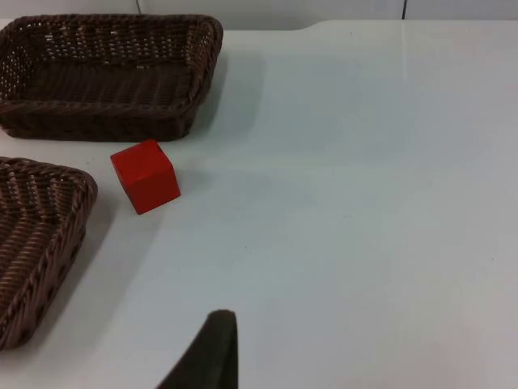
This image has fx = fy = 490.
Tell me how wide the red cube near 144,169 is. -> about 5.1 cm
